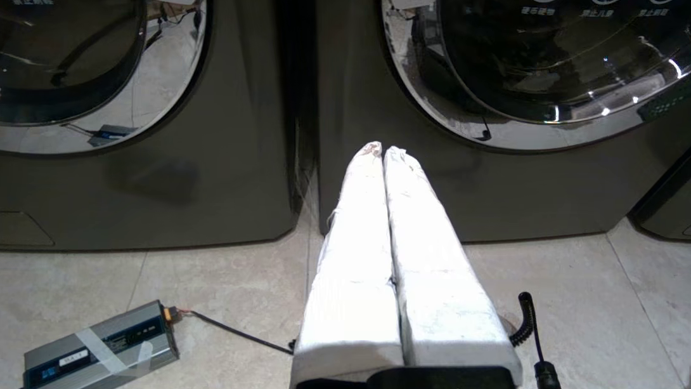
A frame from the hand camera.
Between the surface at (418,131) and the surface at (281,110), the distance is 20.9 cm.
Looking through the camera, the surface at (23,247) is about 80.3 cm away.
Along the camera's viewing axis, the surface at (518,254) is 87.7 cm out.
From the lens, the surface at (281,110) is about 62.2 cm away.
